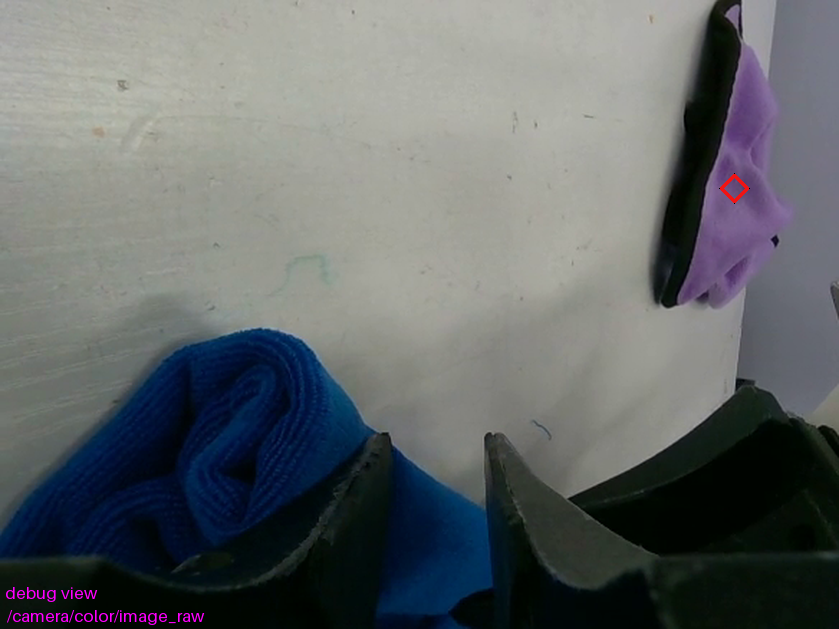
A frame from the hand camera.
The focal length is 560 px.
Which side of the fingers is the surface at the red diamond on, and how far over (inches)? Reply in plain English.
7.0 in to the right, roughly.
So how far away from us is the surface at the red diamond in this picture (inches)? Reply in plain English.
The depth is 13.9 in.
